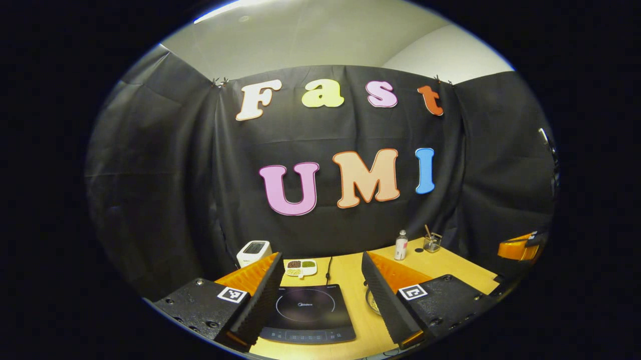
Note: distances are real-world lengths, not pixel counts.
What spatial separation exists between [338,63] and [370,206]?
1.140m

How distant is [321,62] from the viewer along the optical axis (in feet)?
2.785

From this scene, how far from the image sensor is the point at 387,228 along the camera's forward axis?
78.8cm

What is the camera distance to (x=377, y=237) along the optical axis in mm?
787

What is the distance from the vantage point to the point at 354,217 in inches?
30.23

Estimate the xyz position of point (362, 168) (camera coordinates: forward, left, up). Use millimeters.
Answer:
(746, -201, 81)

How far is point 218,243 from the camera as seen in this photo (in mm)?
714

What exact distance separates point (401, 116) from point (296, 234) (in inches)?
36.32

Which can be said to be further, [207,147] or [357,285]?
[207,147]

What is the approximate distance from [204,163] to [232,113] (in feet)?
1.177

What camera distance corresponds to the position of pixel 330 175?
74.9cm

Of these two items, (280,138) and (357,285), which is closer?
(357,285)

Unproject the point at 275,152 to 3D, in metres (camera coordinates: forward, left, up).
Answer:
(0.745, 0.221, 0.168)

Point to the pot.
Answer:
(371, 300)

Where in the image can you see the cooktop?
[308, 312]

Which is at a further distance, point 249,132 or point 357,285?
point 249,132

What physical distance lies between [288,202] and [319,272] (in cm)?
41.2

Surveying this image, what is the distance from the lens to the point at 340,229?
76.7 centimetres

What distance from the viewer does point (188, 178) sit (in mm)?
585
